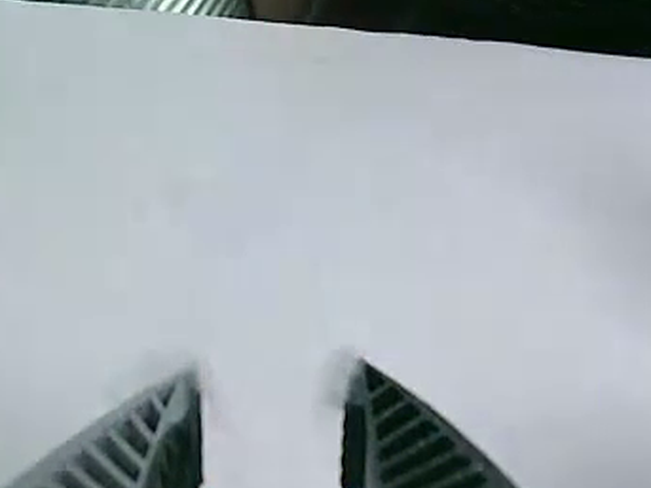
What is the Euclidean distance between the spot at pixel (287, 412) and the spot at pixel (278, 173), in centimeters?
roughly 13.9 cm
the depth at the spot at pixel (287, 412), in centimeters?
roughly 33.8 cm
Depth to the spot at pixel (278, 173), please. Use centimeters.
roughly 43.2 cm
